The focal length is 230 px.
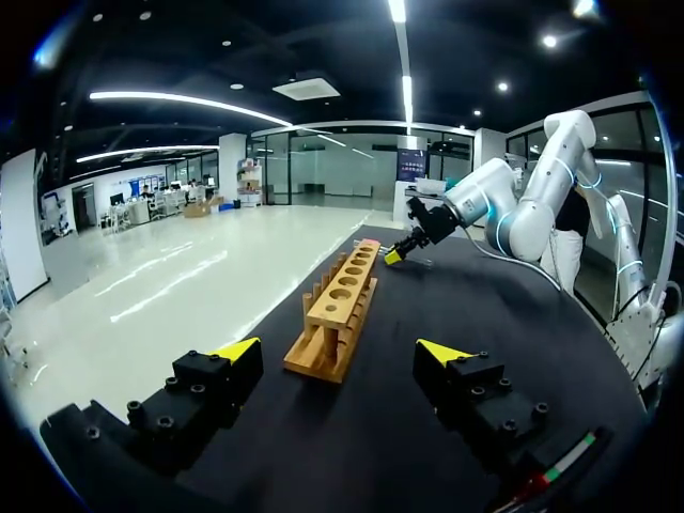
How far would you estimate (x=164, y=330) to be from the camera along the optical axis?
4.273ft

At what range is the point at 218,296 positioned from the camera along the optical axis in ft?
6.232

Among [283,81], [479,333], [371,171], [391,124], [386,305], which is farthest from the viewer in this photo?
[371,171]

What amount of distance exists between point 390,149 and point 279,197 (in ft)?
11.201

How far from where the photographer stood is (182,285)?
6.579 ft

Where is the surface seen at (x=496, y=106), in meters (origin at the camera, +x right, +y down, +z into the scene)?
(2.891, -2.990, 2.845)

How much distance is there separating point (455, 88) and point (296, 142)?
4.459 m

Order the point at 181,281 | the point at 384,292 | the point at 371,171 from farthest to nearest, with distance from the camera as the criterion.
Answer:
the point at 371,171
the point at 181,281
the point at 384,292

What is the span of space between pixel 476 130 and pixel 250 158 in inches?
243.35

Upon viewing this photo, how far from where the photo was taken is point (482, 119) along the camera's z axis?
360.7 cm

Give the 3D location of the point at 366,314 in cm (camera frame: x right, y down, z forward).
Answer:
(2.9, 8.3, 33.9)

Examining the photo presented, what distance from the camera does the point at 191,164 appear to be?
17.798 ft

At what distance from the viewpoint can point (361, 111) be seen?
14.777 ft

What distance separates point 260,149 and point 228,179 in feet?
4.240

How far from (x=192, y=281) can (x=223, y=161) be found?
4995 mm

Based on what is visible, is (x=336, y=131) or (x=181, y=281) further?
(x=336, y=131)

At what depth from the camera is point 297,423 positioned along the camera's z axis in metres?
0.166

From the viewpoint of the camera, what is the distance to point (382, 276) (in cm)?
48.8

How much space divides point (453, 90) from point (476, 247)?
3893 mm

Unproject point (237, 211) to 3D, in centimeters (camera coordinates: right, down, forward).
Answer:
(-296.9, -135.6, 552.2)

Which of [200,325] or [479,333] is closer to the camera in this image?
[479,333]

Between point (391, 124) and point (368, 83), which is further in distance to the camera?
point (391, 124)

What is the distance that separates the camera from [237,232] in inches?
153.26
